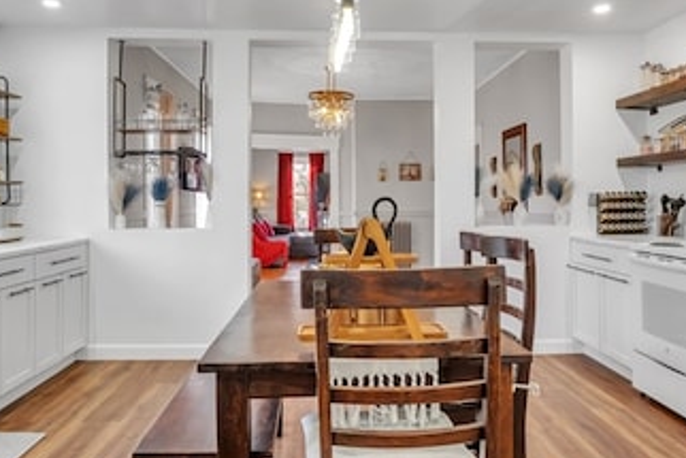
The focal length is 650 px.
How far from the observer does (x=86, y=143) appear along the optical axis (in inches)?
189

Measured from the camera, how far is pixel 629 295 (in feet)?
13.2

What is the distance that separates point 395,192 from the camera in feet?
33.5

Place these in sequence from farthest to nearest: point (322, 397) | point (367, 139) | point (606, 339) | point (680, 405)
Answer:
point (367, 139) → point (606, 339) → point (680, 405) → point (322, 397)

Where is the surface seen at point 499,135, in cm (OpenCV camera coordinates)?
(186, -111, 772)

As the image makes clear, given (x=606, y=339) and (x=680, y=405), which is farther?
(x=606, y=339)

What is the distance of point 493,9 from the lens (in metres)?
4.37

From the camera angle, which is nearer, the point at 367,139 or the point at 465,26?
the point at 465,26

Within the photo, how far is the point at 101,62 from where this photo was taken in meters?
4.80

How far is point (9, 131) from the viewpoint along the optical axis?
4.73 metres

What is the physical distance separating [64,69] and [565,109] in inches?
150

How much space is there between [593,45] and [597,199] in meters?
1.20

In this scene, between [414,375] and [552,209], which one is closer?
[414,375]

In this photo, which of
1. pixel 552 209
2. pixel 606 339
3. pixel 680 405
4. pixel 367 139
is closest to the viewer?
pixel 680 405

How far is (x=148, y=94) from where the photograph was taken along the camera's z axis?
566cm

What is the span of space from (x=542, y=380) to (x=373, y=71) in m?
4.74

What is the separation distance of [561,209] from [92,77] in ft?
12.2

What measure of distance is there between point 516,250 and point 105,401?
8.80 ft

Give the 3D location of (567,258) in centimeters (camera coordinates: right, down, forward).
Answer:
(172, 23, 498)

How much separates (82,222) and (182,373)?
4.51 feet

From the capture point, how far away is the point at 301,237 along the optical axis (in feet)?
38.4

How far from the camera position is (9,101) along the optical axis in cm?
476

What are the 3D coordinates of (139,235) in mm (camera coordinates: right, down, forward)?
(-1514, 48, 4832)
